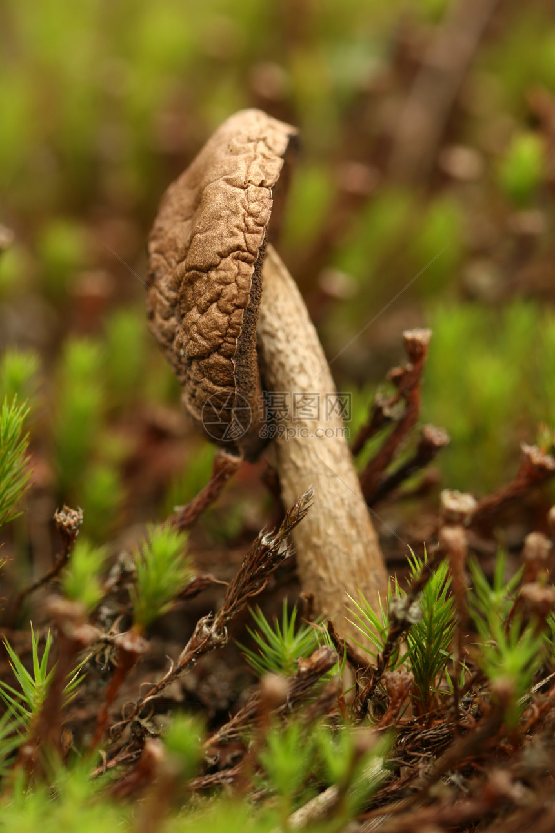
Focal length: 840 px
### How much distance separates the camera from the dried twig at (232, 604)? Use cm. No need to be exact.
11cm

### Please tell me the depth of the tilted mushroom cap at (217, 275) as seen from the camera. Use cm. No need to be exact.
11cm

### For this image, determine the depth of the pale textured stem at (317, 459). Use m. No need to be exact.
0.12m

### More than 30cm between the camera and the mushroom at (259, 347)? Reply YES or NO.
NO

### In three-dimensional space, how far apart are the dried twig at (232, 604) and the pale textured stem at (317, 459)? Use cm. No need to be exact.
3cm

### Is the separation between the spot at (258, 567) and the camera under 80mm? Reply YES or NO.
NO

